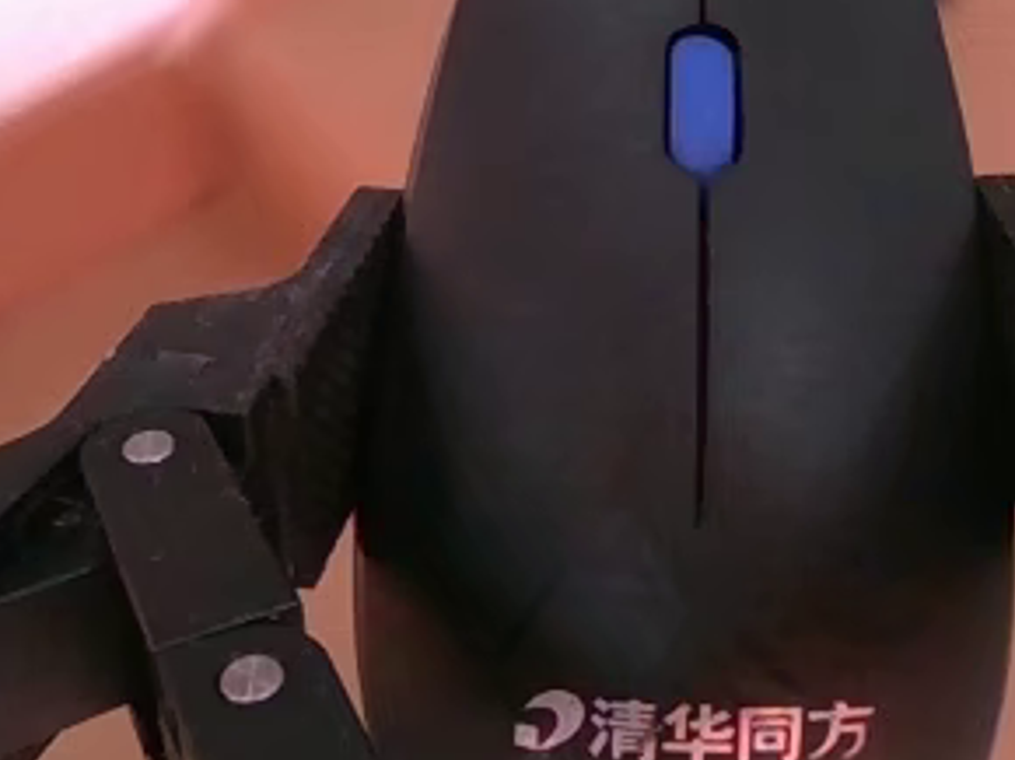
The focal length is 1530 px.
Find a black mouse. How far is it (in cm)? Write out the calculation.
Location: (680, 488)
Opposite edges: (379, 413), (985, 413)
Apparent size = 985 − 379 = 606 px
Physical size ≈ 5.3 cm
Depth = focal length × physical size ÷ apparent size = 1530 × 5.3 ÷ 606 = 13.4 cm
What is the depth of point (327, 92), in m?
0.329
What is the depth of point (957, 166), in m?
0.146
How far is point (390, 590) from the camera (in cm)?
13.4
